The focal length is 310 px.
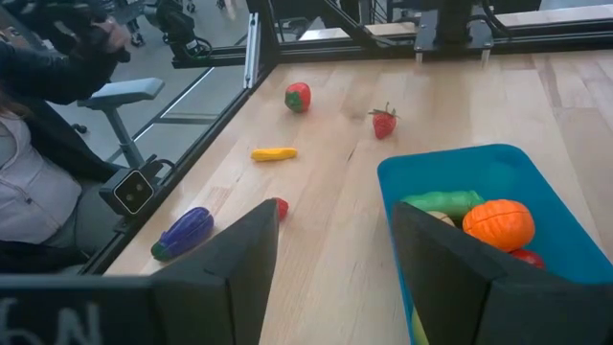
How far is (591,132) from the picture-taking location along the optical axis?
36.8cm

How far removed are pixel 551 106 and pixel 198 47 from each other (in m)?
0.761

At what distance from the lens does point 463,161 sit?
11.89 inches

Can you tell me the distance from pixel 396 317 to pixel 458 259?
21.9 cm

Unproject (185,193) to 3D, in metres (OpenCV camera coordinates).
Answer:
(-0.167, 0.030, 0.436)

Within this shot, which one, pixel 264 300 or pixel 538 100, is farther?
pixel 538 100

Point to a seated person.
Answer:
(38, 126)

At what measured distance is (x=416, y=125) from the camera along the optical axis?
17.52 inches

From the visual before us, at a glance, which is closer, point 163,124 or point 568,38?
point 568,38

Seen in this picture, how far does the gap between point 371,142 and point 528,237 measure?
0.746 ft

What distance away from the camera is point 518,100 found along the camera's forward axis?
44.2 centimetres

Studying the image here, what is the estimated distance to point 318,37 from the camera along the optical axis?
750 mm

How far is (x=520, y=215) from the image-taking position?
0.825 ft

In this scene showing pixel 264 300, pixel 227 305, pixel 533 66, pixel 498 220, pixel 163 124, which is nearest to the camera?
pixel 227 305

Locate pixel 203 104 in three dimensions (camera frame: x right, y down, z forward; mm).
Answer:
(-908, -593, 2790)

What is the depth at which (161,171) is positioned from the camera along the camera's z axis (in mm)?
490

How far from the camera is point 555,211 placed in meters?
0.243

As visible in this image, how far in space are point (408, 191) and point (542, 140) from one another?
7.92 inches
